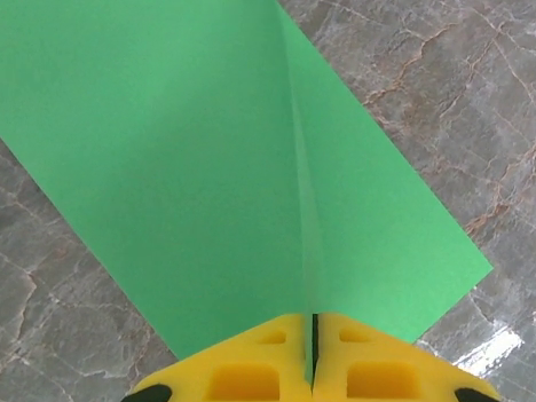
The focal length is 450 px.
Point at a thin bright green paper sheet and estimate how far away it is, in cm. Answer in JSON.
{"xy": [121, 42], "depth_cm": 14.4}
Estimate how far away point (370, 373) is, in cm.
7.1
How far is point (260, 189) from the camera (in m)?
0.143
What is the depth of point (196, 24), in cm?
14.7
